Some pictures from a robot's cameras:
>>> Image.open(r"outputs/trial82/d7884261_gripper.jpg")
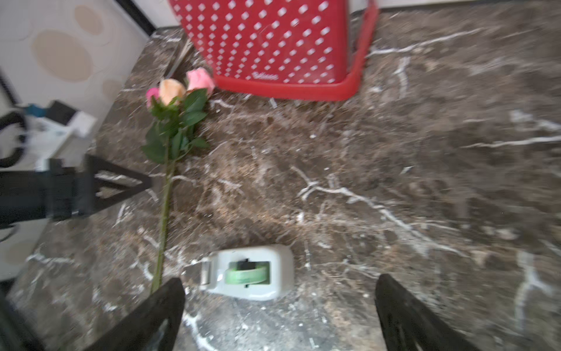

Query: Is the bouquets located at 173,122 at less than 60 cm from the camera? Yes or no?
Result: Yes
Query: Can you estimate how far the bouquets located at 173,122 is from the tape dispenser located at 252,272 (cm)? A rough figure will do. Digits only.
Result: 31
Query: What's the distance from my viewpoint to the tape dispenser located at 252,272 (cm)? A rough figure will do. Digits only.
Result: 22
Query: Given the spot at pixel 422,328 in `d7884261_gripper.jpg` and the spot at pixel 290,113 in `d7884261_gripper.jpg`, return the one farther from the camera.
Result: spot at pixel 290,113 in `d7884261_gripper.jpg`
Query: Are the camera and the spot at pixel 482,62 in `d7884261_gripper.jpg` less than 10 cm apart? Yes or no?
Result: No
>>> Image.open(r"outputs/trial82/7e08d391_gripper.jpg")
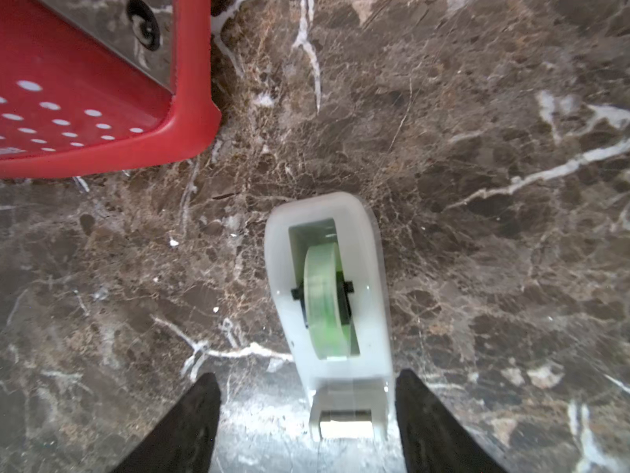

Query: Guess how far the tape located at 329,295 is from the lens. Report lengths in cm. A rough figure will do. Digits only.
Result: 11
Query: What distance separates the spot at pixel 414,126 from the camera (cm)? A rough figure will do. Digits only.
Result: 16
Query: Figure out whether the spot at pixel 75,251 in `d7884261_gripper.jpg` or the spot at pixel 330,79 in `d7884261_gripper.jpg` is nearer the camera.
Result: spot at pixel 330,79 in `d7884261_gripper.jpg`
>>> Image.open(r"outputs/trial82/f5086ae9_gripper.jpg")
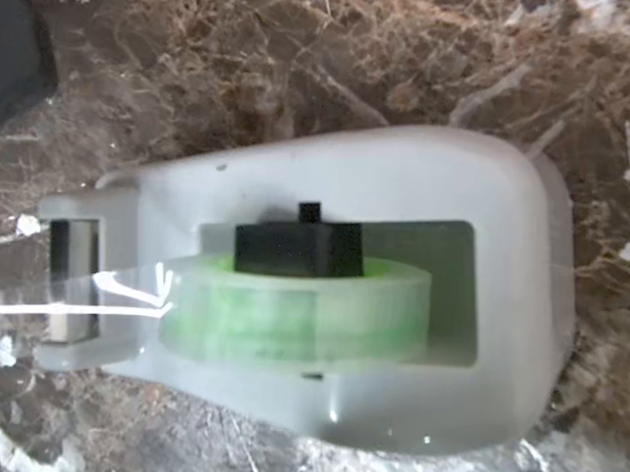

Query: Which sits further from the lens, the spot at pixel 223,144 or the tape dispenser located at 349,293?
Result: spot at pixel 223,144
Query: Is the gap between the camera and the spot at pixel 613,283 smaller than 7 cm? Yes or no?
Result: No
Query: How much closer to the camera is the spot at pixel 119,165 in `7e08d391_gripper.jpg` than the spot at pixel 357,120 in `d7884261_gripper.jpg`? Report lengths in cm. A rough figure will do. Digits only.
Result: 12
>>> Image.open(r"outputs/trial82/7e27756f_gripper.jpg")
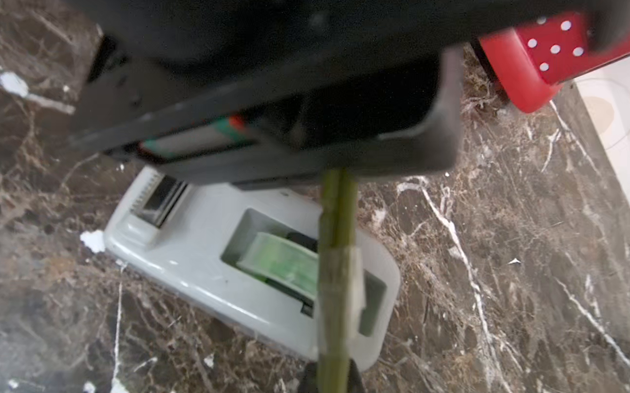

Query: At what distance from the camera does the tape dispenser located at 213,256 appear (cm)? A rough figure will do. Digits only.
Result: 12
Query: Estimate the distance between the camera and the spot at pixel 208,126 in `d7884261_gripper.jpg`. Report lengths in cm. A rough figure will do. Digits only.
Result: 40
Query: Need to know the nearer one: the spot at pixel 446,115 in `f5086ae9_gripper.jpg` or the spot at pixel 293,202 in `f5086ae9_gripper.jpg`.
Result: spot at pixel 293,202 in `f5086ae9_gripper.jpg`
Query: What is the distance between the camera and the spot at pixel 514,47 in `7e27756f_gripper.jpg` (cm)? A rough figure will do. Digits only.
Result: 26
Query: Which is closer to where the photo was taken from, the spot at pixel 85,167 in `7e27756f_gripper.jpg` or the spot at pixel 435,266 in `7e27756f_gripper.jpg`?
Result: spot at pixel 85,167 in `7e27756f_gripper.jpg`
